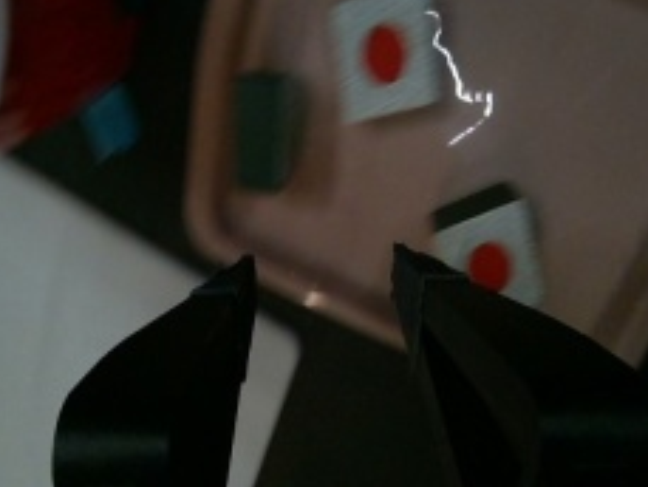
> Does the dark block stretch wider than 0.01m?
yep
> What is the distance between the dark block near (273, 125) and the pink tray near (539, 29), measured point to point (m)? Leave out the unit.
0.130
> distance from camera to the pink tray (m)? Leave out the unit.
0.202
